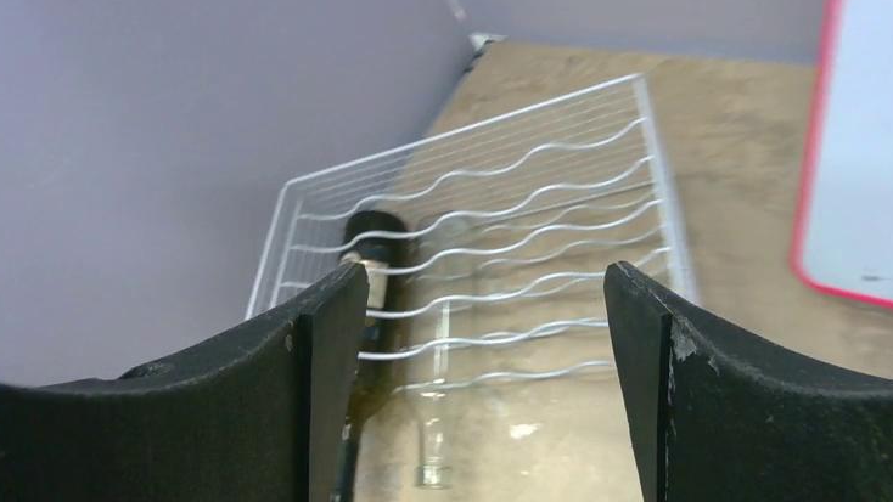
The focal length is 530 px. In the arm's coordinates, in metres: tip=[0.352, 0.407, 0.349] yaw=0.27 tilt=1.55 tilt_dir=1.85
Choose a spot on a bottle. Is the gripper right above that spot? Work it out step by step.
Bottle: at (380, 253)
Where the gripper would land: (680, 488)
Gap right in the image ≈ -0.245 m
Gap up in the image ≈ 0.231 m
Image right, in the arm's axes = (cos(yaw), sin(yaw)) = (cos(0.27), sin(0.27)) = (0.964, 0.267)
Image up, in the arm's axes = (-sin(yaw), cos(yaw)) = (-0.267, 0.964)
Move = gap right × image right + gap up × image up = -0.245 × (0.964, 0.267) + 0.231 × (-0.267, 0.964) = (-0.298, 0.157) m
New position = tip + move = (0.352, 0.407) + (-0.298, 0.157) = (0.054, 0.564) m
Length of the move = √((-0.298)² + 0.157²) = 0.337 m
Lined up (within 0.02 m)? 0.337 ≥ 0.02, so no
